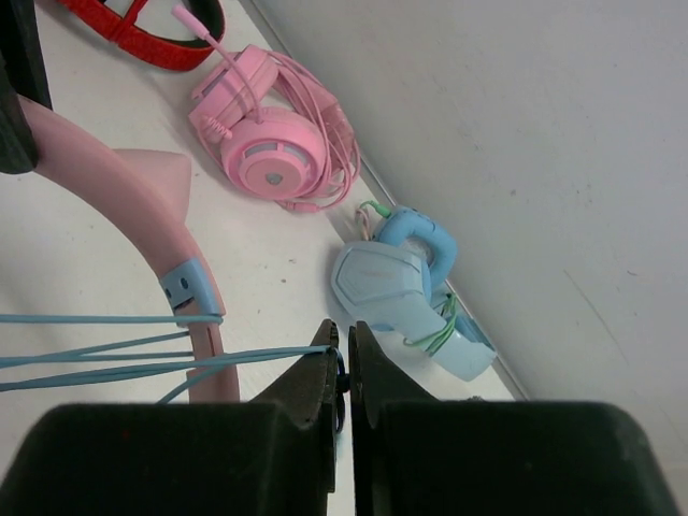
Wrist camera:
Let me know the depth of the spot at 203,147. Answer in centimeters. No need to be exact. Number only.
Answer: 44
Let me know the depth of the spot at 304,214. Answer in centimeters. No need to be exact. Number only.
Answer: 50
Let me know the depth of the spot at 243,267. Answer in centimeters. No need to be exact. Number only.
Answer: 43
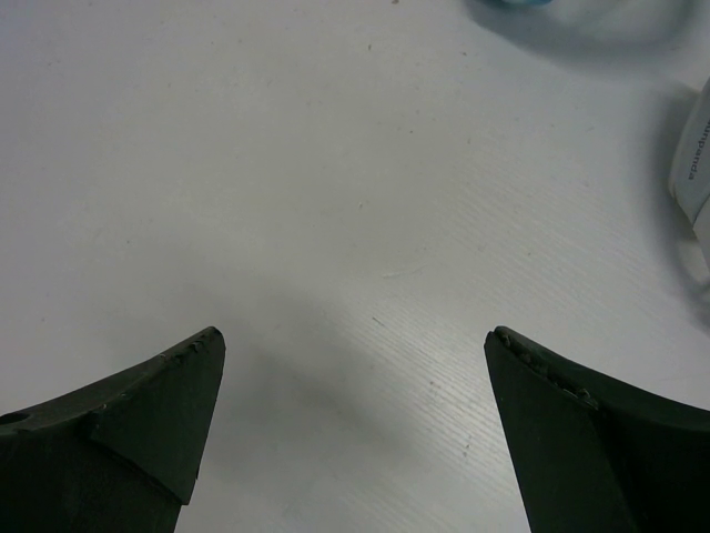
Let me know the depth of the spot at 577,88. Answer in centimeters. No need to be exact. Number only.
Answer: 33
Let me know the depth of the spot at 668,298. Answer in centimeters. No need to be exact. Number only.
Answer: 29
Let me know the depth of the spot at 195,143. Answer in centimeters. No need to be exact. Number only.
Answer: 32
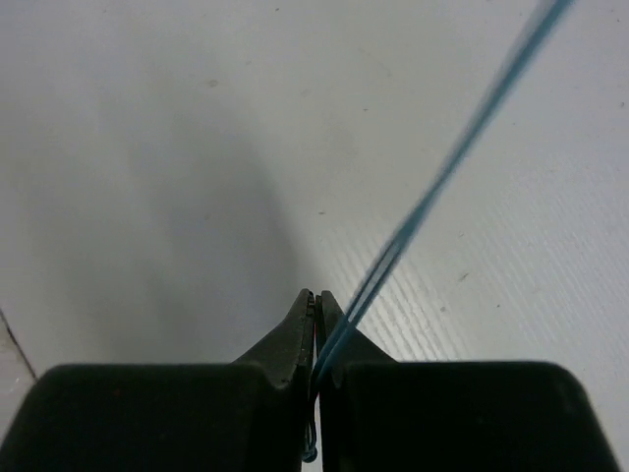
Let me know the depth of the spot at 38,196. Answer in centimeters. No need to be exact. Number only.
Answer: 19
Let me know the depth of the spot at 126,181. Answer in centimeters. No need to be exact. Number only.
Answer: 19
Let me know the depth of the spot at 103,234. Answer in centimeters. No need to be exact. Number only.
Answer: 19
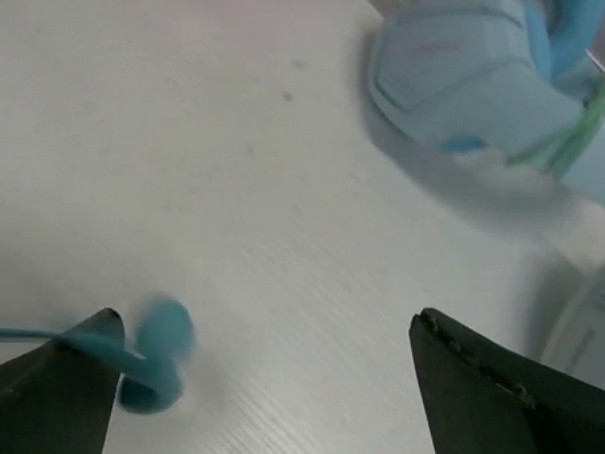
Let me know the depth of the spot at 515,222. Answer in centimeters. No need to be exact. Number only.
Answer: 39
Let me know the depth of the spot at 305,371. Answer in centimeters. No need to be exact. Number only.
Answer: 31
Let me know the depth of the spot at 410,445. Answer in centimeters. No need to be exact. Number only.
Answer: 32
